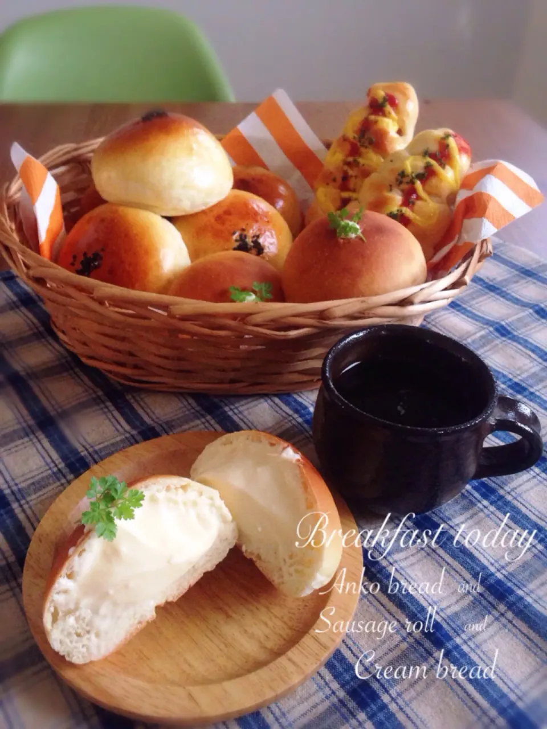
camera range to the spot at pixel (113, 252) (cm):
50
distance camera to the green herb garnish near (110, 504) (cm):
38
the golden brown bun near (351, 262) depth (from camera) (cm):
48
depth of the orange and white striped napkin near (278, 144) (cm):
66
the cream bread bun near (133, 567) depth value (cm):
37
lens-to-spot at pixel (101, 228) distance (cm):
51
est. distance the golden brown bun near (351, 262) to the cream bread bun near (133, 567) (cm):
20
